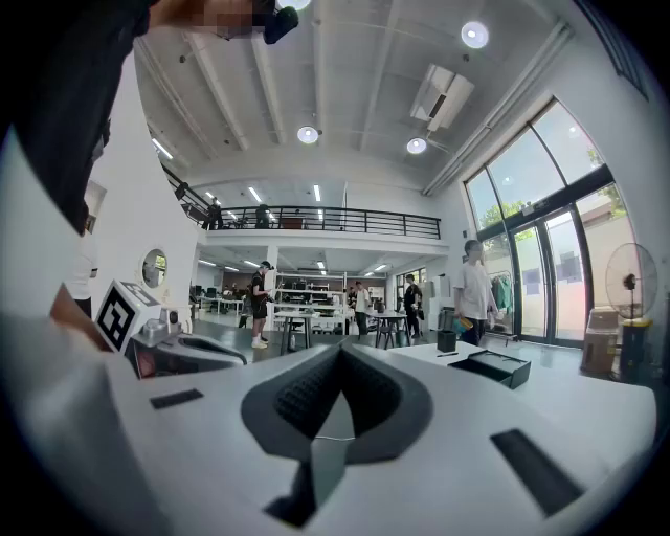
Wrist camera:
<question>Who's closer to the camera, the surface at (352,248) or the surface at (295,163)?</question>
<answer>the surface at (352,248)</answer>
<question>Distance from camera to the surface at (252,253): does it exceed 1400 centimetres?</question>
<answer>no</answer>
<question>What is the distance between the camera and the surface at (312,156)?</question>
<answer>507 centimetres</answer>
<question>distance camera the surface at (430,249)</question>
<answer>454 centimetres</answer>
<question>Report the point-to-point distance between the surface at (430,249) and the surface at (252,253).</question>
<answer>659 centimetres</answer>
